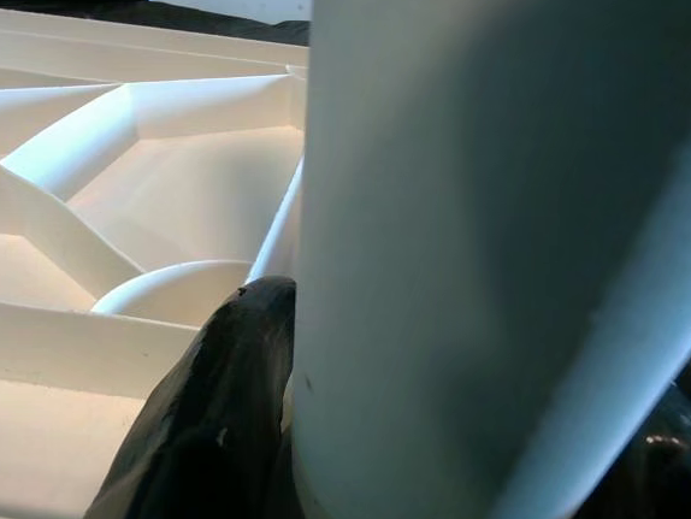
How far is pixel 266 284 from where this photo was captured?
0.267 feet

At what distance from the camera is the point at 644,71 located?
0.124ft

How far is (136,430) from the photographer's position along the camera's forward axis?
0.063 meters

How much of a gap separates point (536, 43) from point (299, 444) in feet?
0.185

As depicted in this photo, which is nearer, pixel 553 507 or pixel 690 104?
pixel 690 104

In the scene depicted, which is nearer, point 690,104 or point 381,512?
point 690,104

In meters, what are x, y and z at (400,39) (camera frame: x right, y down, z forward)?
(0.005, -0.021, 0.045)

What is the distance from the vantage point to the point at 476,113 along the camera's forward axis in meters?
0.043

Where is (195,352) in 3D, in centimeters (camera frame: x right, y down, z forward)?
(-2.1, 1.3, 6.7)

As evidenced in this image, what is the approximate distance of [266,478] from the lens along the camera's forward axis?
0.221 feet

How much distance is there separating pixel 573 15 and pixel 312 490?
61 mm

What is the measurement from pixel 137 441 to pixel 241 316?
21 mm

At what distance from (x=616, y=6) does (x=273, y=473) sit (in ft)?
0.224

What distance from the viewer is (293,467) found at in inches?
2.73

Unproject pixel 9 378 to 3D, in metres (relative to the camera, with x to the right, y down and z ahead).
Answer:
(-0.076, 0.027, 0.110)

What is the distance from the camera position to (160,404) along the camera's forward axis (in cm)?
6.3

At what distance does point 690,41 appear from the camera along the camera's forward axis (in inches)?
1.41

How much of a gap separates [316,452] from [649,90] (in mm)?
54

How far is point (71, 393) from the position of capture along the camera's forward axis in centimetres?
10.7
